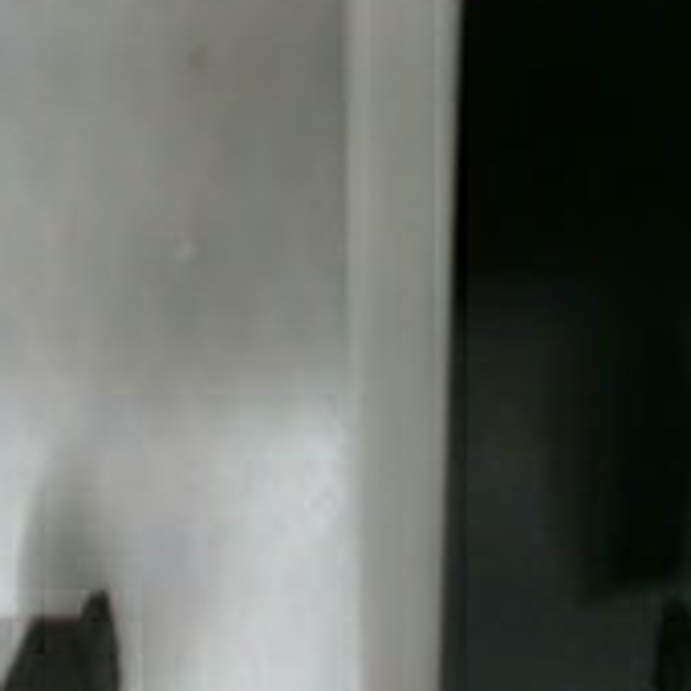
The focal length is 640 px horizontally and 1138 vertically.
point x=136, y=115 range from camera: 0.08 m
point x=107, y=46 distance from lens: 0.07 m
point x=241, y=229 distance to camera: 0.08 m
